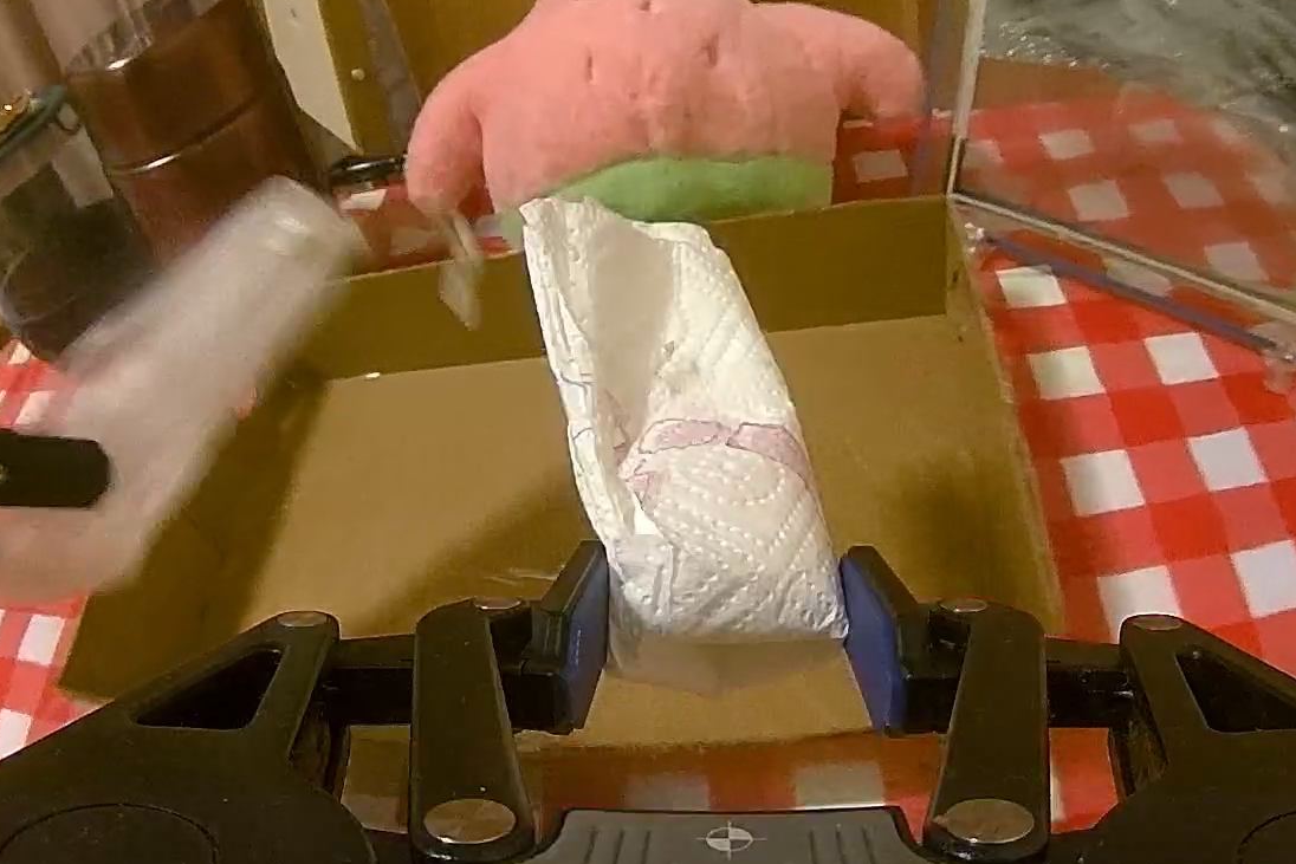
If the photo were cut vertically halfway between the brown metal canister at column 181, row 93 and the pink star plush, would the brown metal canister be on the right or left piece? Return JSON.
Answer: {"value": "left"}
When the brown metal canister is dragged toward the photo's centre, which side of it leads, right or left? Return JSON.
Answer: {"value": "right"}
